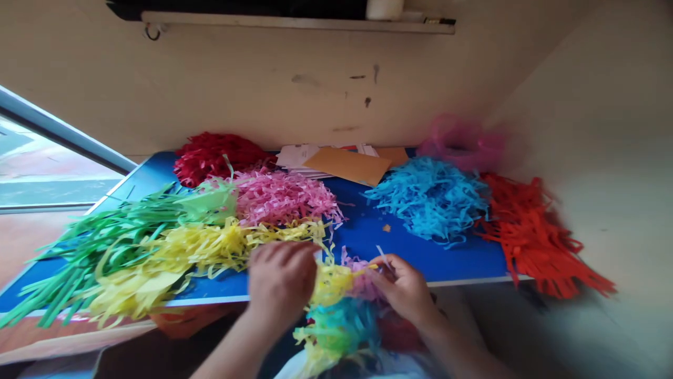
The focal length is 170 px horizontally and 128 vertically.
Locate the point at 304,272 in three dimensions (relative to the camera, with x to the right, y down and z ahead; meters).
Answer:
(-0.046, 0.138, 0.208)

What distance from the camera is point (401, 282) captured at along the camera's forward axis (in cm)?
24.1

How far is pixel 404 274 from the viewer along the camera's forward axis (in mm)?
248

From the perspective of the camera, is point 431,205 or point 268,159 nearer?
point 431,205

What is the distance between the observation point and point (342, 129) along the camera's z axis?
58.3 centimetres

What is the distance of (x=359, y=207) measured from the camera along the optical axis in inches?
18.63

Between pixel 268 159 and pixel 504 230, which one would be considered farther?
pixel 268 159

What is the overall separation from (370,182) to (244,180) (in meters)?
0.353

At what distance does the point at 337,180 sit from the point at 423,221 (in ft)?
0.946

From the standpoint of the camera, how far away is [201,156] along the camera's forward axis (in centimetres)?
46.4

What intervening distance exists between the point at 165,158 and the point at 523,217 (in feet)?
3.599

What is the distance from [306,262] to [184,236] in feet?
0.984

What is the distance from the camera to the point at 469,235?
1.343 ft

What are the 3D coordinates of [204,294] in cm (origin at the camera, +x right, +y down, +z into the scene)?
(-26.8, 27.3, 32.5)

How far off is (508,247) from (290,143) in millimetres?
771

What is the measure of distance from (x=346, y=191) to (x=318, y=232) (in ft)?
0.596

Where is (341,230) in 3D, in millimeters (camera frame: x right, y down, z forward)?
(2, 143, 432)

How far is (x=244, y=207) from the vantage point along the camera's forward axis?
420 millimetres

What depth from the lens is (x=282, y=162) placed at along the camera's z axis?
0.564 meters

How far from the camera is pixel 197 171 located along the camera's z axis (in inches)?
18.08
